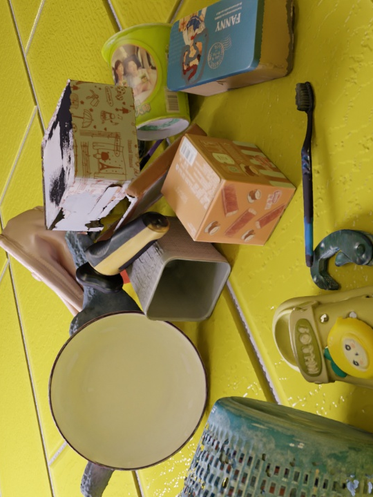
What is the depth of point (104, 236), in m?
0.895
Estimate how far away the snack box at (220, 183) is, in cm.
67.5
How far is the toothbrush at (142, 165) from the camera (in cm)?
88.4
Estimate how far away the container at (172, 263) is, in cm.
77.7
